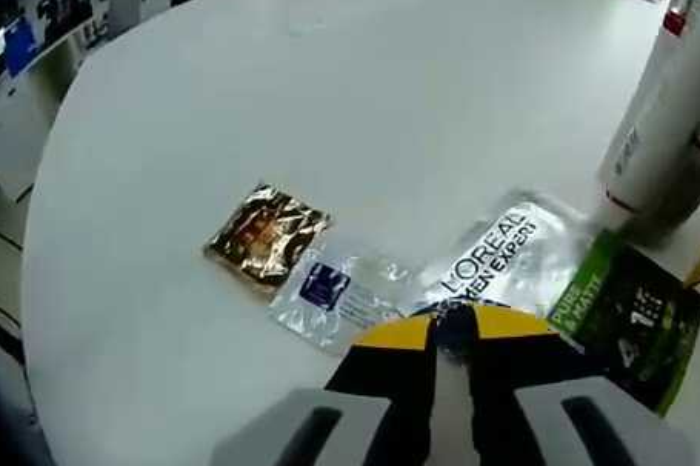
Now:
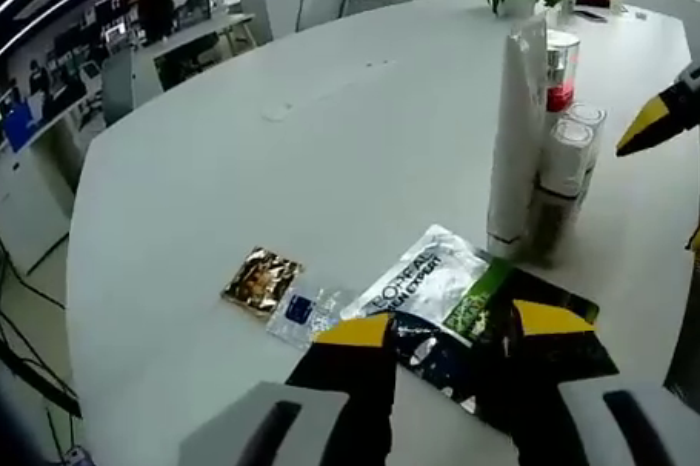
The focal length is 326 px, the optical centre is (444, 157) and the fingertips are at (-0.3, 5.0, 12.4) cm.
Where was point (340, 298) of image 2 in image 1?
[394, 272]
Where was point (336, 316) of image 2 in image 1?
[385, 300]
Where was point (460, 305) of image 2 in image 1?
[567, 293]
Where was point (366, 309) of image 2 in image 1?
[433, 294]
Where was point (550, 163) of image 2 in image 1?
out of view
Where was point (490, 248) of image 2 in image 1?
[599, 216]
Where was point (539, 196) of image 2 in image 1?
[691, 154]
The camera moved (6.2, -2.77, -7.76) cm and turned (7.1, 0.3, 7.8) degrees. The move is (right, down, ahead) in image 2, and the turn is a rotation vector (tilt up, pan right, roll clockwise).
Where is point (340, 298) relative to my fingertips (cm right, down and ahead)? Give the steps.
Match in image 1: (394, 272)
Lens distortion: too large to triangulate
Estimated depth ≈ 22.9 cm
Right of the camera ≈ -8.2 cm
Down from the camera ≈ 11.0 cm
Offset = (right, down, depth) − fingertips = (-8.2, 11.0, 22.9) − (-0.3, 5.0, 12.4) = (-7.9, 6.0, 10.5) cm
Between the fingers? no
